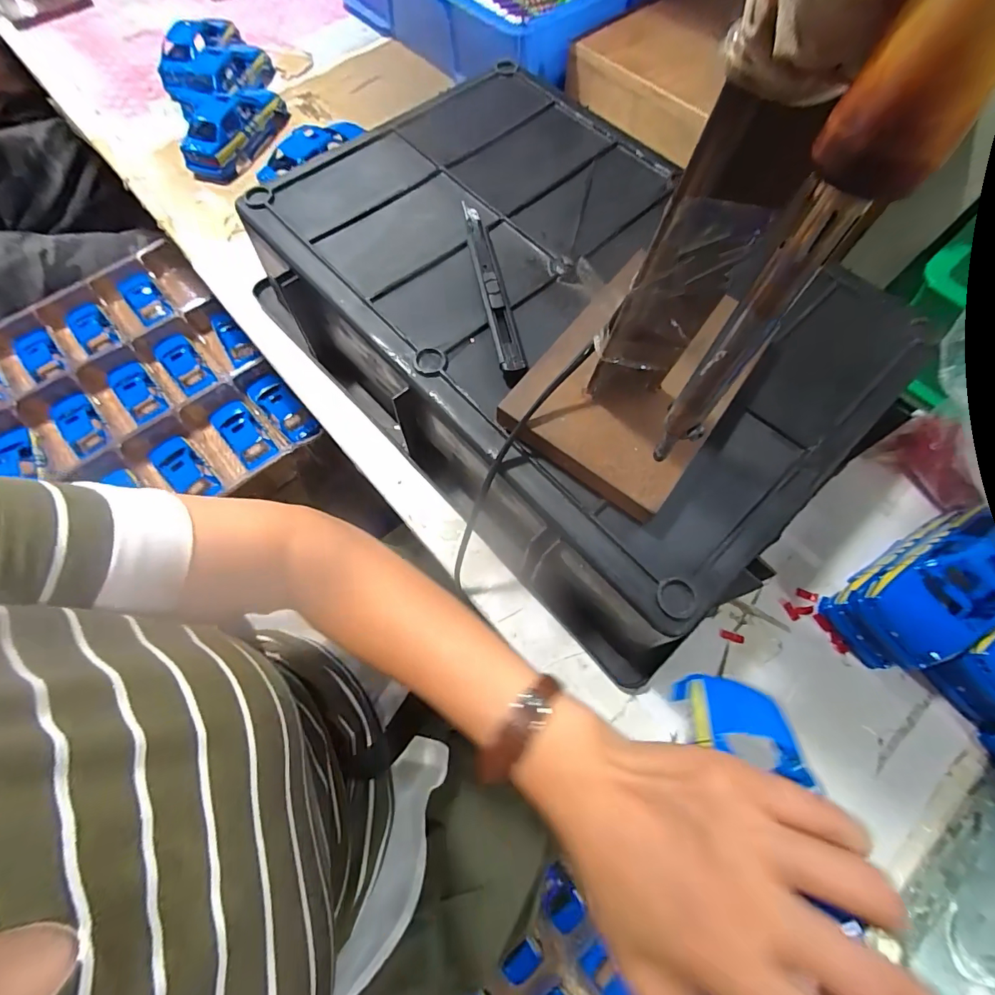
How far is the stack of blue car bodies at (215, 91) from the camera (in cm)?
49.3
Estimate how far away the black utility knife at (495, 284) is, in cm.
28.9
